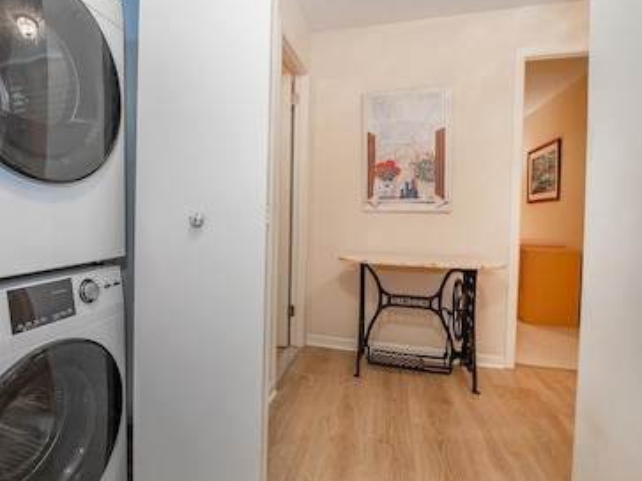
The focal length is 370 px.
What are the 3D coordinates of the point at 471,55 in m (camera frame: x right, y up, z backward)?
(0.98, 1.31, -2.80)

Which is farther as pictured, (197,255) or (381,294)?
(381,294)

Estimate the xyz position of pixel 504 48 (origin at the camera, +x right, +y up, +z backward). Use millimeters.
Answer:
(1180, 1328, -2778)

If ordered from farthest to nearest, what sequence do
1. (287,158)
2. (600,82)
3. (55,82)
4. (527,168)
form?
(527,168), (287,158), (600,82), (55,82)

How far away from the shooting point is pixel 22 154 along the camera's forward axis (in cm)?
68

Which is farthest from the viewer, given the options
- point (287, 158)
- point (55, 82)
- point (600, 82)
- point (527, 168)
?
point (527, 168)

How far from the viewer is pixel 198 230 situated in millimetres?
1030

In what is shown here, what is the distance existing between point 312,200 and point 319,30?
51.8 inches

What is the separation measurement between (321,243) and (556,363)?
1.89 m

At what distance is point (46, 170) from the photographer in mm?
746

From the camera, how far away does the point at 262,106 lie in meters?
1.00

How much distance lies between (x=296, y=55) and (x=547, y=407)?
2580 millimetres

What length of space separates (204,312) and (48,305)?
0.40 m

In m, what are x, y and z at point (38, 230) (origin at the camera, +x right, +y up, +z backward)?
(-0.67, 0.02, -0.74)

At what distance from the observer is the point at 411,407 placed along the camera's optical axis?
2230 mm

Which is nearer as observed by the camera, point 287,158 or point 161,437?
point 161,437

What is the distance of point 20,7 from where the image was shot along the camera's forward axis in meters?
0.66

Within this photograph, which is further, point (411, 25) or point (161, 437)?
point (411, 25)

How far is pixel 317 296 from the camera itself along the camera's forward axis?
3021mm

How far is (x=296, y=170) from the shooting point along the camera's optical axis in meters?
2.78

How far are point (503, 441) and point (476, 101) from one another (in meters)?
2.11

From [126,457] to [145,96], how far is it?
1122 millimetres

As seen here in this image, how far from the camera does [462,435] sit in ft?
6.57
